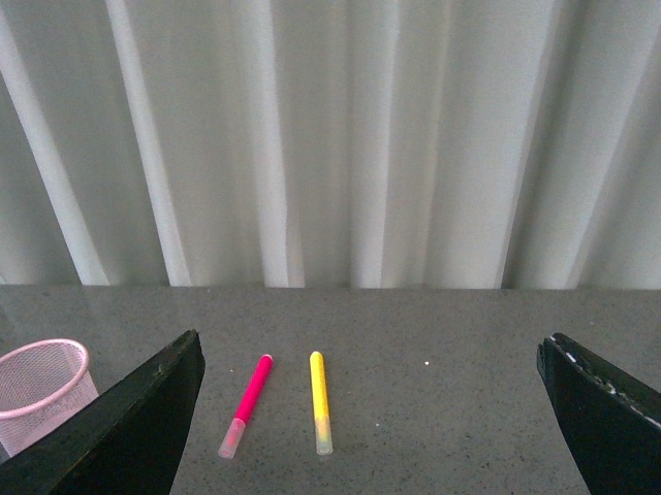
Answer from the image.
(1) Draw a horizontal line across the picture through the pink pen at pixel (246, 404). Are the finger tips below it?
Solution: no
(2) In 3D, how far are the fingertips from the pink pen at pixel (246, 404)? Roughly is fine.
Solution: 37 centimeters
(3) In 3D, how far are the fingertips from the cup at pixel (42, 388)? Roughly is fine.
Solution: 43 centimeters
